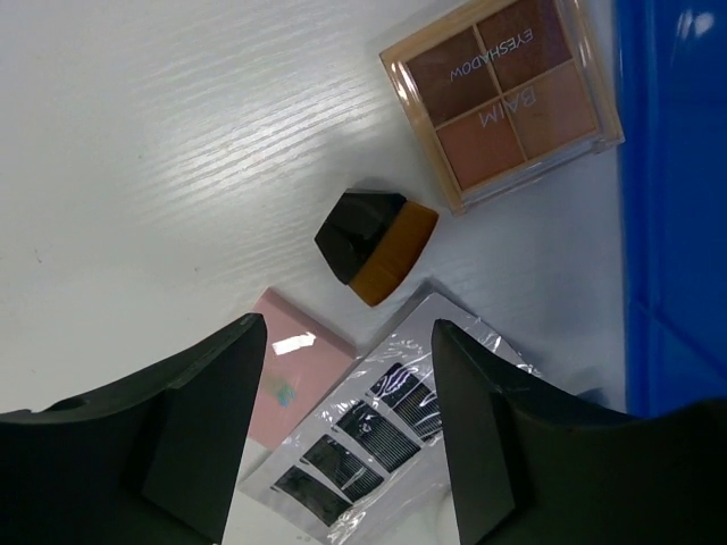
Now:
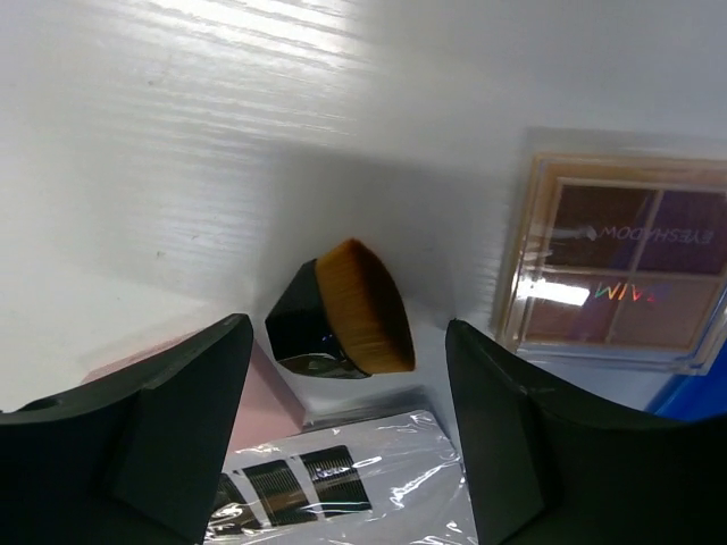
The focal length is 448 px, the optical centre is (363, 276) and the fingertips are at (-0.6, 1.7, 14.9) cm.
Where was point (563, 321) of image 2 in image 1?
[480, 161]
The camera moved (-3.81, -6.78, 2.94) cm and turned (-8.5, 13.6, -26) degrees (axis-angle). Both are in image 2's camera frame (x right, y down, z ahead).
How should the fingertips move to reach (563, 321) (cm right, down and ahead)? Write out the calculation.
Match in image 1: (480, 161)
Lens distortion: small
With the camera's turn undone = (480, 161) rotated by (8.5, -13.6, 26) degrees = (430, 136)
Shift in y = 136 − 321 = -185 px
Pixels from centre = 136 − 276 = -140 px
Depth = (focal length × move down − pixels from centre × move ahead) / shift = (448 × (-6.78) − (-140) × 2.94) / (-185) = (-3037.44 − (-411.6)) / (-185) = -2625.84 / (-185) = 14.2 cm
Right of the camera = (x − centre x) × depth / focal length = (563 − 363) × 14.2 / 448 = 6.3 cm
Down from the camera = (y − centre y) × depth / focal length = (321 − 276) × 14.2 / 448 = 1.4 cm
From the fingertips = (right, down, depth) − fingertips = (6.3, 1.4, 14.2) − (-0.6, 1.7, 14.9) = (6.9, -0.3, -0.7) cm
Would closing now pinch that exact spot? no
